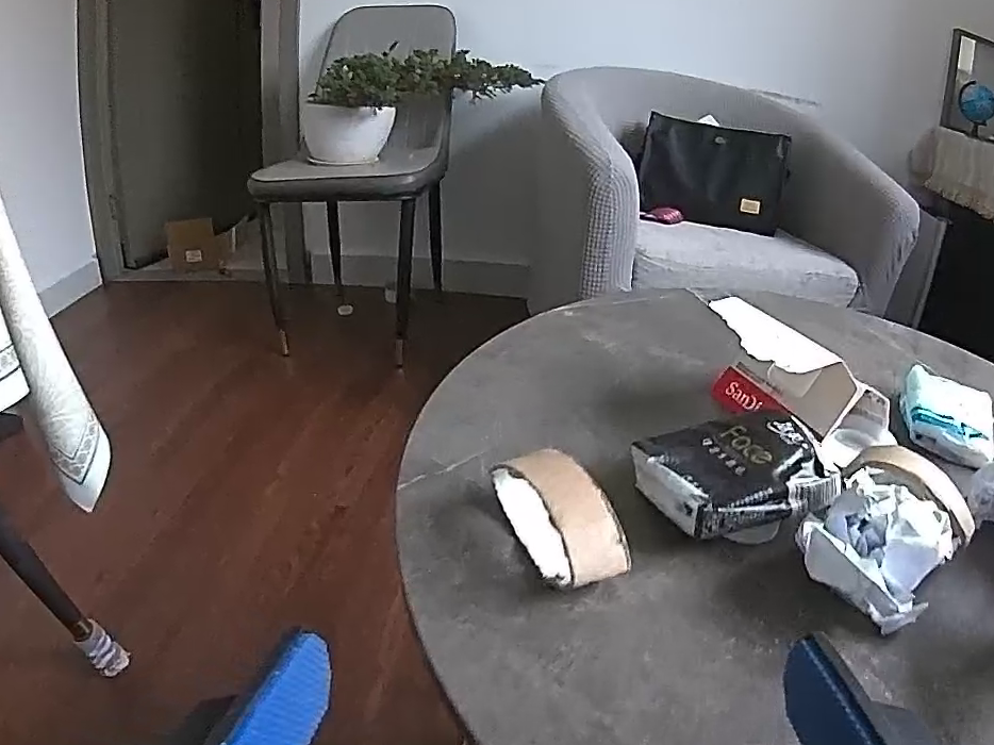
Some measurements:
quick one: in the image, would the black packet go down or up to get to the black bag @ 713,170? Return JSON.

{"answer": "up"}

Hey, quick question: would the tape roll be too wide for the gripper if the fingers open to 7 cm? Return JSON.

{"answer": false}

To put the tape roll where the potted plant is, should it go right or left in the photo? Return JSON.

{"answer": "left"}

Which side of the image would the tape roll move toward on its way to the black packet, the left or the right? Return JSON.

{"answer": "right"}

